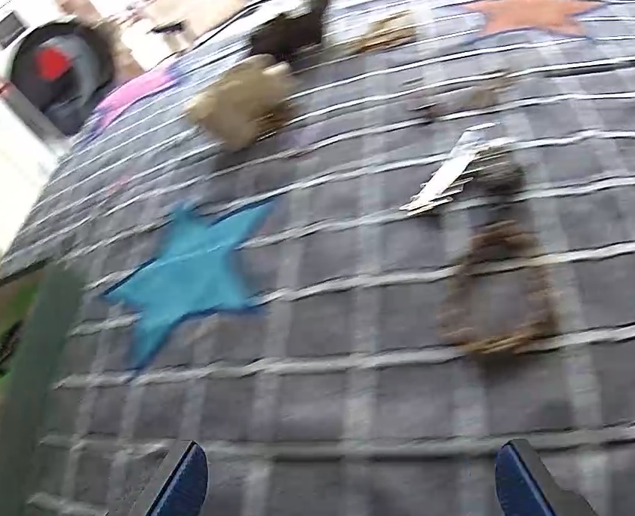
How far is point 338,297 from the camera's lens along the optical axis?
21.4 centimetres

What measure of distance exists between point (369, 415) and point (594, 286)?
4.19 inches

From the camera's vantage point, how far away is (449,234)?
0.692 feet

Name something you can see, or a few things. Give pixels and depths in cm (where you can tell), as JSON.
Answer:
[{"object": "white clip", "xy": [449, 171], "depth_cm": 22.9}, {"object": "brown beaded bracelet", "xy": [502, 296]}]

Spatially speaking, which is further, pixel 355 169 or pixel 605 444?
pixel 355 169

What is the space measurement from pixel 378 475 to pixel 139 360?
0.154 meters

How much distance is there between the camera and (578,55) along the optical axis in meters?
0.264

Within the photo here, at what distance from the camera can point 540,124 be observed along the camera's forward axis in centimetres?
23.4

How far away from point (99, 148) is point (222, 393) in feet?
1.342

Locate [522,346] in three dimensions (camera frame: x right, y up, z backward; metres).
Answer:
(0.077, -0.032, -0.161)

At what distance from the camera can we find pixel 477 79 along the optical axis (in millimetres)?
281

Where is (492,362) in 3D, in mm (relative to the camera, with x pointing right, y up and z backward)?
(66, -39, -164)

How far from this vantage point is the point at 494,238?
0.195 metres

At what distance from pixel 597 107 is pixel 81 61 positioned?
1928mm

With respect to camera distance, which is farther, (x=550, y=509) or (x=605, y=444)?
(x=605, y=444)

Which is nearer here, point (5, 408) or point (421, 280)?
point (421, 280)

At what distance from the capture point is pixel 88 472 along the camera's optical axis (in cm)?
21.2

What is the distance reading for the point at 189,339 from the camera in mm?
237
